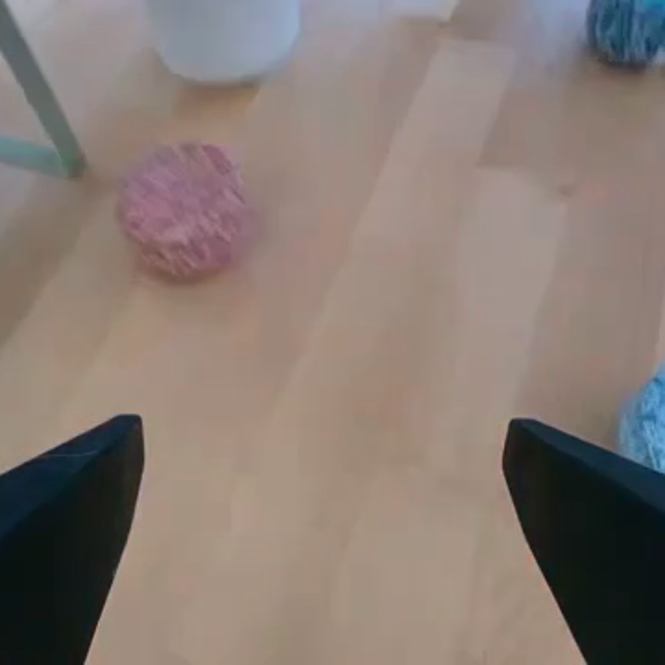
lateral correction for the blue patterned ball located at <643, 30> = right
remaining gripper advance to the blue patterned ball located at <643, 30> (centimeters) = 24.8
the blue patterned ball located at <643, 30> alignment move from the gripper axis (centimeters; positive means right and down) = [18.5, -10.1]
